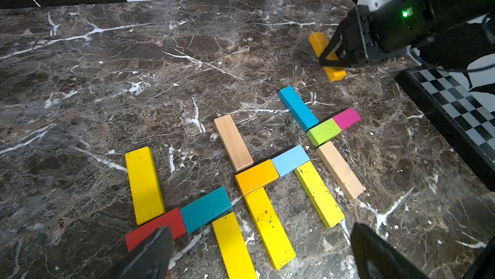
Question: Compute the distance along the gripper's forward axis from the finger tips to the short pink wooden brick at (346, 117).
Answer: 26.9 cm.

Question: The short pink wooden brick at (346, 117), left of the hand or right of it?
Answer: Right.

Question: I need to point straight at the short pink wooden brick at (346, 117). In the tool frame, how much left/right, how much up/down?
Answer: 17.2 cm to the right; 5.9 cm down.

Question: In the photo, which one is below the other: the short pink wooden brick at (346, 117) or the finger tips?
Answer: The finger tips.

